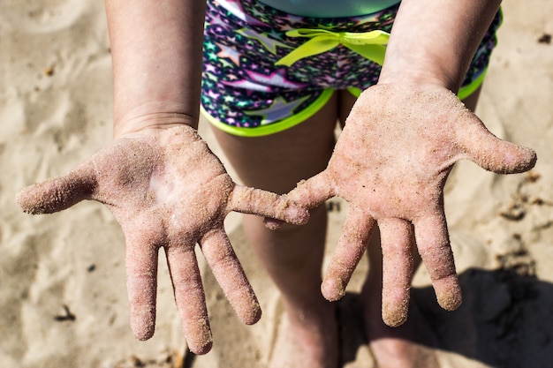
Question: More than 40 cm between the camera and the spot at (x=51, y=296)? Write 1 for yes and 0 for no.
Answer: 1

Question: Between the spot at (x=108, y=181) and the spot at (x=361, y=49), which is at greater depth?
Answer: spot at (x=361, y=49)

Question: How far is the yellow bow on swimsuit near (x=335, y=39) away from the spot at (x=128, y=197) in cm?
Answer: 19.7

Question: how far between the spot at (x=51, y=296) and the spot at (x=108, y=181)
Use cm.
Answer: 41.1

Question: Report the depth value at the yellow bow on swimsuit. Use cm.
Answer: 64.5

Question: Please tell me the depth of the spot at (x=128, y=197) as seen from the camera. Use cm.
Answer: 57.0

